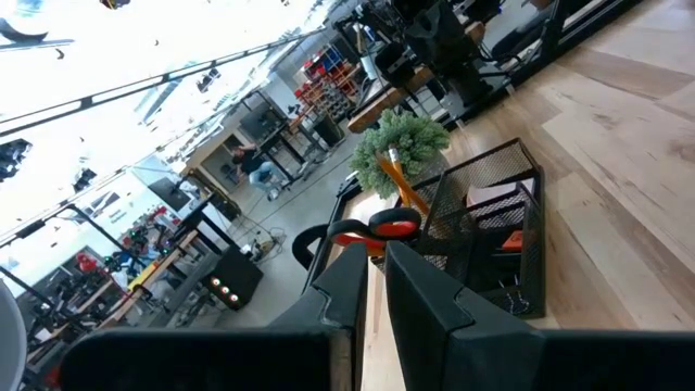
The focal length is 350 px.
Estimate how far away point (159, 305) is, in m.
3.40
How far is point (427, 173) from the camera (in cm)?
51.2
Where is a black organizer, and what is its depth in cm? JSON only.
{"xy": [467, 232], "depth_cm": 36.4}
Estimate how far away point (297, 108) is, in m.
5.72
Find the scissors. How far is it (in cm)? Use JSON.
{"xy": [394, 223], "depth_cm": 25.5}
